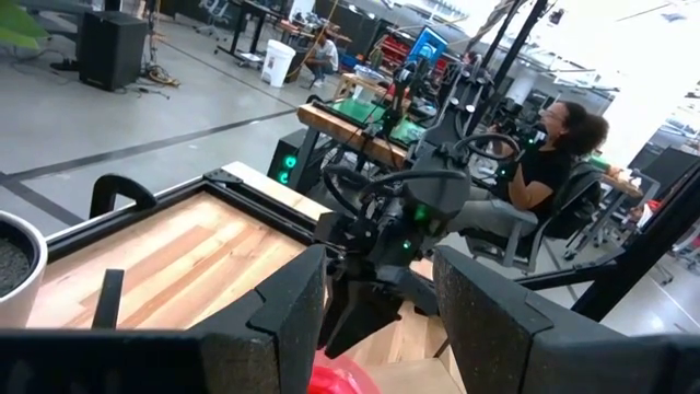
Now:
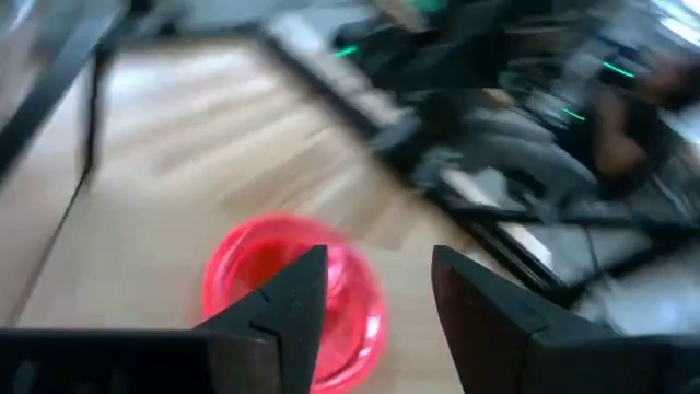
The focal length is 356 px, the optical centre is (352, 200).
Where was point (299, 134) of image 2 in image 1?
hidden
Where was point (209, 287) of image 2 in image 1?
out of view
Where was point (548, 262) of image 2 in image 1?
hidden
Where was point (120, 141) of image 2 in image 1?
hidden
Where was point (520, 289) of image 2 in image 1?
on the gripper
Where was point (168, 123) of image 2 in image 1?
[152, 306]
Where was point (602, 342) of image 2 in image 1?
on the gripper
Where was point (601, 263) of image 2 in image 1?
hidden
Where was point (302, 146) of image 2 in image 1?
hidden
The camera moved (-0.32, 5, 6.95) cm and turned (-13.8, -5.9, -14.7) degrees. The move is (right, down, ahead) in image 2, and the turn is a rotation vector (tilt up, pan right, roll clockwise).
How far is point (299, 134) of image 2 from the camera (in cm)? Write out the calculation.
In image 1: hidden, so can't triangulate
Depth by eye: about 52.8 cm
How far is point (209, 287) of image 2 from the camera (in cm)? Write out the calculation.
In image 1: out of view, so can't triangulate
Depth by eye: about 25.3 cm
